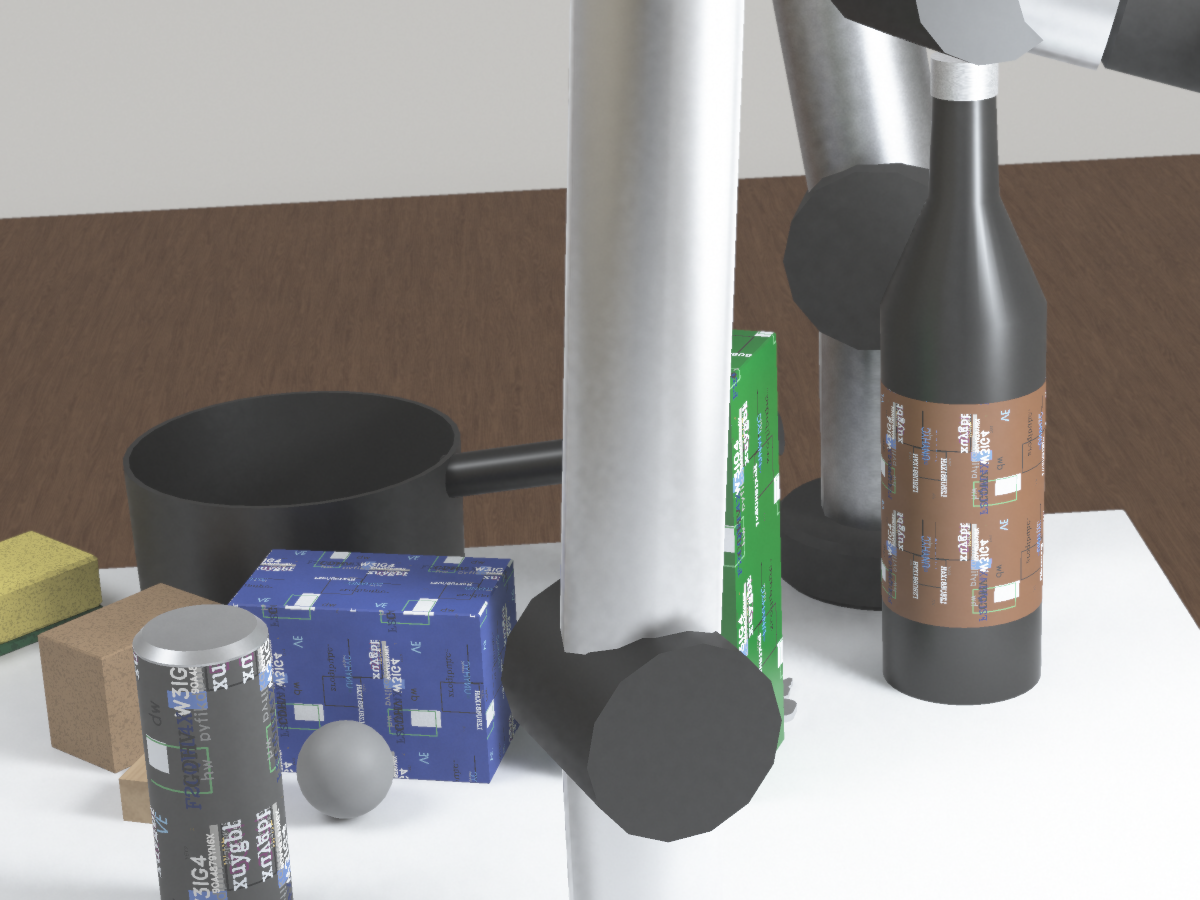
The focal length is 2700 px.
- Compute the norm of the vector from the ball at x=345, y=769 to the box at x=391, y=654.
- ~0.06 metres
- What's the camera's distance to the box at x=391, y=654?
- Somewhere near 1.20 metres.
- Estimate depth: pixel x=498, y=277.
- Around 5.26 metres.
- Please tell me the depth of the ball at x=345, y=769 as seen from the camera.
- The camera is 1.17 metres from the ball at x=345, y=769.
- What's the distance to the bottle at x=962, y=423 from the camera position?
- Around 1.22 metres.
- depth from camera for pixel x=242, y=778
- The depth is 1.06 metres.
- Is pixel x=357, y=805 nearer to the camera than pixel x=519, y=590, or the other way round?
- The nearer one is pixel x=357, y=805.
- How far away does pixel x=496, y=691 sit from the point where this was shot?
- Approximately 1.22 metres.
